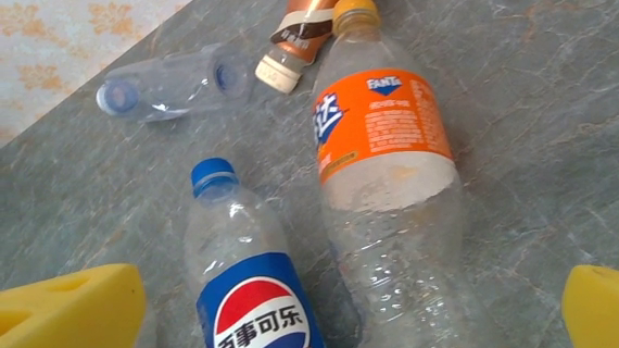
Operator: Trimming the picture strip by strip from its top, does the blue-labelled bottle at (256, 318) survive longer than the orange-labelled bottle at (379, 138)?
Robot: yes
Operator: If this image were mirrored left-to-right, would the orange-labelled bottle at (379, 138) then be to the left or right of the blue-labelled bottle at (256, 318)?
Robot: left
Operator: From the viewpoint of someone looking back toward the camera, is the blue-labelled bottle at (256, 318) left of the orange-labelled bottle at (379, 138)?
Robot: no
